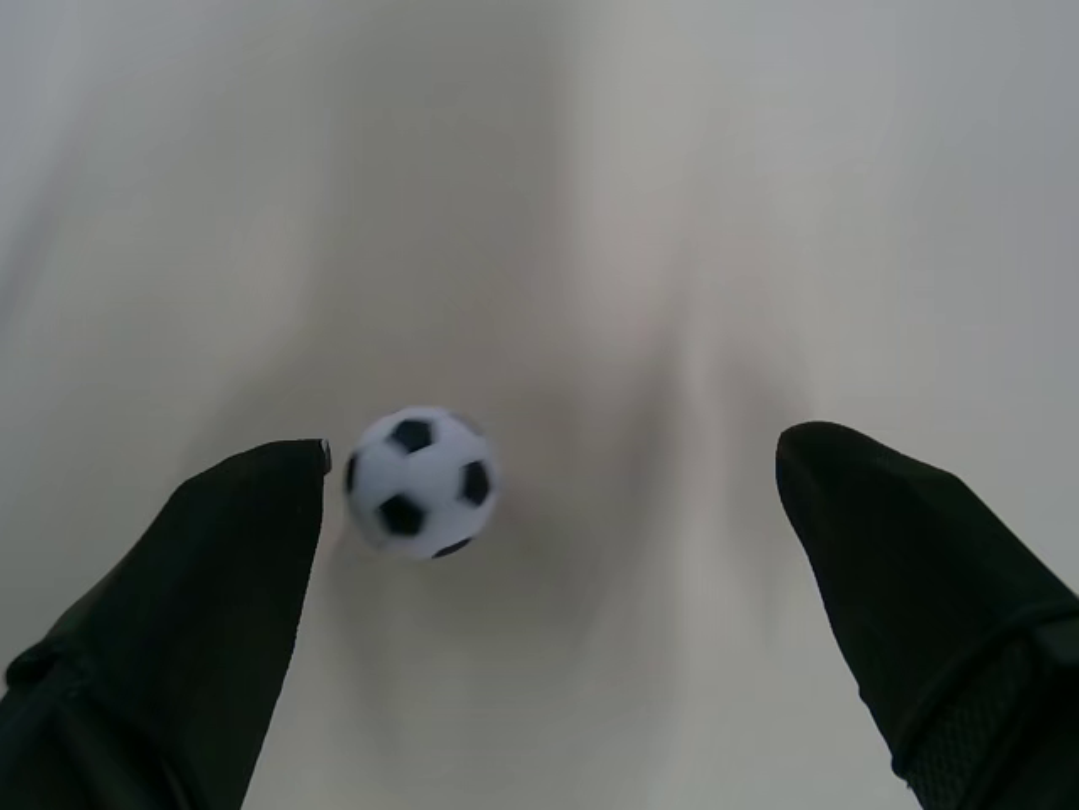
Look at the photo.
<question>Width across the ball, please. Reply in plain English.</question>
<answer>The width across the ball works out to 0.9 inches.</answer>
